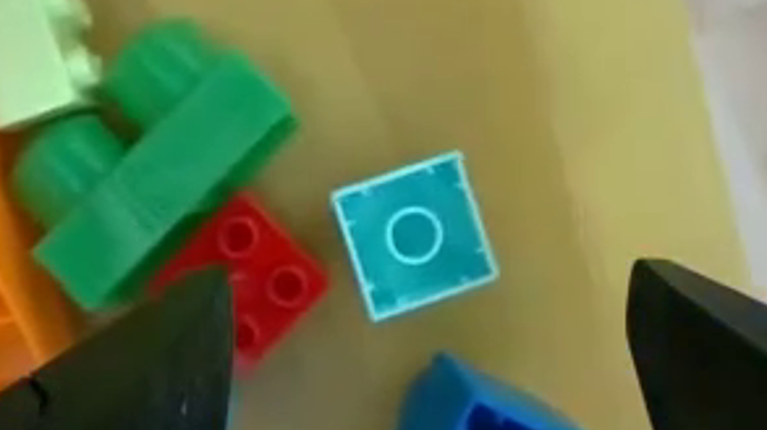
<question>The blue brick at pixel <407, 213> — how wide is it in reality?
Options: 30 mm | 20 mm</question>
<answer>30 mm</answer>
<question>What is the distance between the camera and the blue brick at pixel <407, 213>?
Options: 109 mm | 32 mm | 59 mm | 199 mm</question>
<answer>199 mm</answer>
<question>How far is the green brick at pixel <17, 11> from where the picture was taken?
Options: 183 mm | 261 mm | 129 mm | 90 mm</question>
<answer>183 mm</answer>
